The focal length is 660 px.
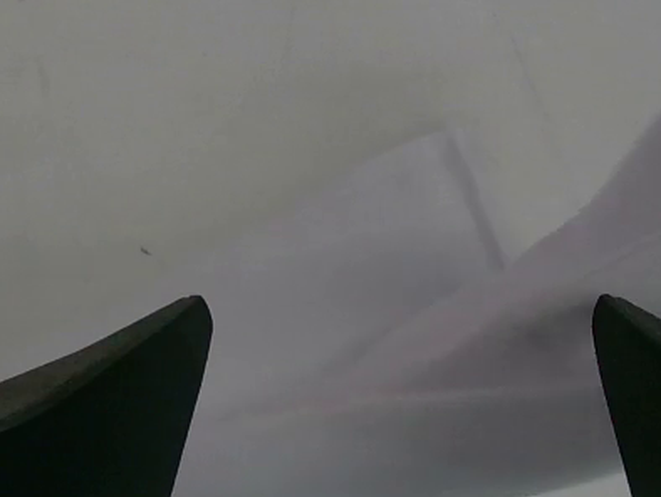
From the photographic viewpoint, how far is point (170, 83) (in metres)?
0.418

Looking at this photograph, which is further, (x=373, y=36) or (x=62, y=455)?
(x=373, y=36)

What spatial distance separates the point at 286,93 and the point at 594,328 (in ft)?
1.066

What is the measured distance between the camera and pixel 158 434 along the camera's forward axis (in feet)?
0.411

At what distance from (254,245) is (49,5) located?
0.634 ft

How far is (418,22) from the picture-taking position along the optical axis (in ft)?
1.574

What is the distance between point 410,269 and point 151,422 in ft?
1.006

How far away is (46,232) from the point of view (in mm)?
375

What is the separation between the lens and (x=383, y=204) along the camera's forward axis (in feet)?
1.402

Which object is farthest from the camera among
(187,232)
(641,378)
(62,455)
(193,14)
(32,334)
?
(193,14)

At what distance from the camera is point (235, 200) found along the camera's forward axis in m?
0.405

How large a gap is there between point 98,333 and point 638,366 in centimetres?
30.7

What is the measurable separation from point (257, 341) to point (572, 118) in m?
0.293

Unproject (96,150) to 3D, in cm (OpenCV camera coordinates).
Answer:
(-13.4, -5.7, 39.5)

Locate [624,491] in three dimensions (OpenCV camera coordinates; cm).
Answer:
(18.9, 15.6, 40.5)

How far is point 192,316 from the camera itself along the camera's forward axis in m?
0.144

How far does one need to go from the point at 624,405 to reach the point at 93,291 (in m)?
0.308

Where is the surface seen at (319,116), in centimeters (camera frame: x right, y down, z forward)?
(-0.6, -8.7, 43.6)

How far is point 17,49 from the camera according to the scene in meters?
0.403

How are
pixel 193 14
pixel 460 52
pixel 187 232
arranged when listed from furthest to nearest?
pixel 460 52 > pixel 193 14 > pixel 187 232

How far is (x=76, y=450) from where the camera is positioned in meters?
0.096

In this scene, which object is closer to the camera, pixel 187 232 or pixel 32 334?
pixel 32 334
